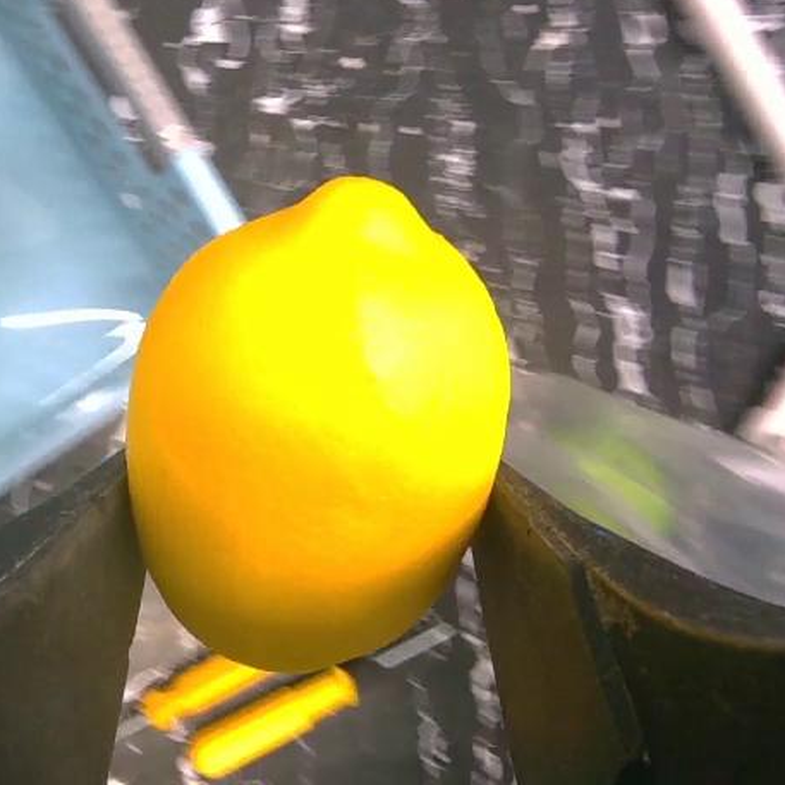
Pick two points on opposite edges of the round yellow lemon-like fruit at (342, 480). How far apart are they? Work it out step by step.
True size ≈ 6.8 cm
Edges: (219, 237), (415, 623)
Apparent size = √((415 − 219)² + (623 − 237)²) = 433 px
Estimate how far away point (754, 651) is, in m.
0.051
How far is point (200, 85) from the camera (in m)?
0.367
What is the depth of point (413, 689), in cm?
39.8
